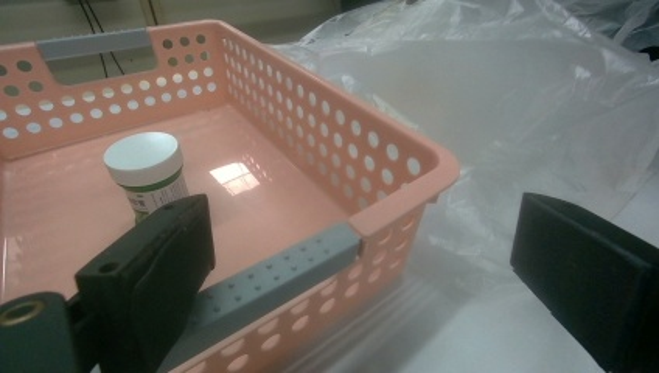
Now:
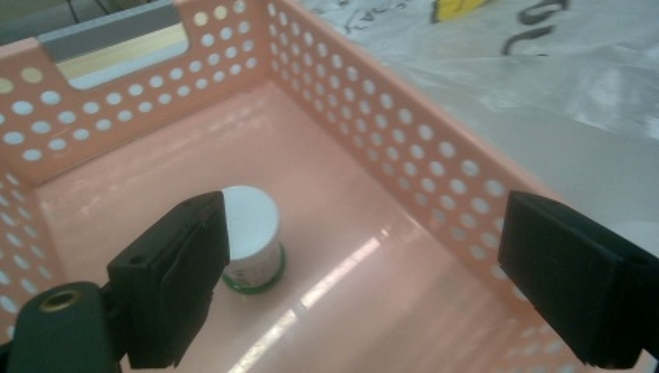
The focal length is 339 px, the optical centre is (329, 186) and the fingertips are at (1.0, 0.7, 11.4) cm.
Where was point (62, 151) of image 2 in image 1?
[37, 134]
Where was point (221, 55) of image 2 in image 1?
[184, 76]
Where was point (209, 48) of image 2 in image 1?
[173, 69]
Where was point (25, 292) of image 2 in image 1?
out of view
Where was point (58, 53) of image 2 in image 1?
[49, 54]
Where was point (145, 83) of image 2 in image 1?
[117, 88]
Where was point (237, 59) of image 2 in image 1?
[198, 82]
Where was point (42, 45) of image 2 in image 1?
[37, 46]
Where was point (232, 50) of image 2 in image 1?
[194, 73]
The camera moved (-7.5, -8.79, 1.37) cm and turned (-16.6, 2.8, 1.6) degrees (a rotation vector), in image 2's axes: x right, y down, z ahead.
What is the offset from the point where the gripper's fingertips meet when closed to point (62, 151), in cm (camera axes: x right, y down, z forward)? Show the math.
Match in image 1: (37, 134)
Lens distortion: small
Corrected for the turn = (37, 134) rotated by (16.6, -2.8, -1.6) degrees = (-26, 30)
Disparity in y = 30 - 151 = -121 px
Pixels from centre = 30 - 186 = -156 px
Depth = (focal length * move down - pixels from centre * move ahead) / disparity = (339 * (-8.79) - (-156) * 1.37) / (-121) = (-2979.81 - (-213.72)) / (-121) = -2766.09 / (-121) = 22.9 cm
Right of the camera ~ -18.3 cm
Down from the camera ~ -2.4 cm
From the fingertips = (right, down, depth) - fingertips = (-18.3, -2.4, 22.9) - (1.0, 0.7, 11.4) = (-19.3, -3.1, 11.5) cm
Would the fingertips close on that exact spot? no
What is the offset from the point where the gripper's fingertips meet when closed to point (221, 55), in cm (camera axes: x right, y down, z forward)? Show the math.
Match in image 1: (184, 76)
Lens distortion: small
Corrected for the turn = (184, 76) rotated by (16.6, -2.8, -1.6) degrees = (134, -47)
Disparity in y = -47 - 55 = -102 px
Pixels from centre = -47 - 186 = -233 px
Depth = (focal length * move down - pixels from centre * move ahead) / disparity = (339 * (-8.79) - (-233) * 1.37) / (-102) = (-2979.81 - (-319.21)) / (-102) = -2660.6 / (-102) = 26.1 cm
Right of the camera = (x - centre x) * depth / focal length = (221 - 329) * 26.1 / 339 = -8.3 cm
Down from the camera = (y - centre y) * depth / focal length = (55 - 186) * 26.1 / 339 = -10.1 cm
From the fingertips = (right, down, depth) - fingertips = (-8.3, -10.1, 26.1) - (1.0, 0.7, 11.4) = (-9.3, -10.8, 14.7) cm
Would the fingertips close on that exact spot? no
